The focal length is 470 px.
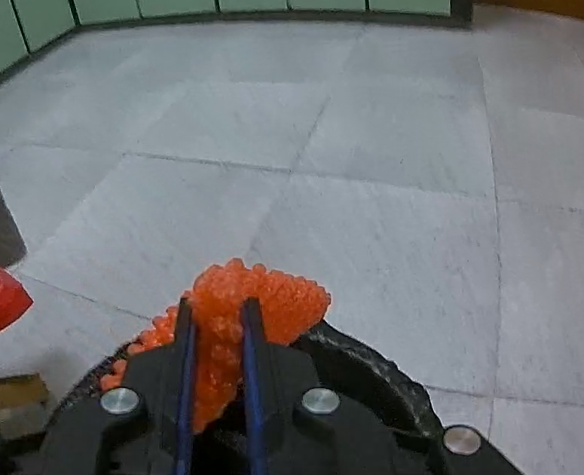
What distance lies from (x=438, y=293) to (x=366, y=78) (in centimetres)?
87.5

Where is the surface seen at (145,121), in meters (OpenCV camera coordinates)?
(-0.449, -0.361, 1.350)

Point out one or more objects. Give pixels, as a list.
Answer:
- orange foam net [287, 307]

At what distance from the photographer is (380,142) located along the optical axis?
3.766 ft

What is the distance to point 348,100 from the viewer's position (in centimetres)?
132.5

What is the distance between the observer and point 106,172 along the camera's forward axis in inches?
45.49

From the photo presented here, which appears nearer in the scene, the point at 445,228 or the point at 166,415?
the point at 166,415

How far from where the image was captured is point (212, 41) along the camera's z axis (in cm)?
183.5

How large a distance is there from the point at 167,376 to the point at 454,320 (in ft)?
2.40

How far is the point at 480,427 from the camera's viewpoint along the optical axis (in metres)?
0.60

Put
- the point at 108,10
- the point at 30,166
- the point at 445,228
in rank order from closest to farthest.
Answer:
1. the point at 445,228
2. the point at 30,166
3. the point at 108,10

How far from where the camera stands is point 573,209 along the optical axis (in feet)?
2.97

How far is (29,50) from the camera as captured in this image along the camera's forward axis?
1941mm

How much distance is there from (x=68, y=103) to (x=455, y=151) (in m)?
1.34

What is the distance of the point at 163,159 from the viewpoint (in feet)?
3.86

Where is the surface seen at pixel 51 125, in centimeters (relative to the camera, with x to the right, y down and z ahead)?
(-82.9, -38.5, 141.5)

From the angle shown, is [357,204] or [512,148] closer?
[357,204]

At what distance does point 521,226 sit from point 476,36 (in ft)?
3.75
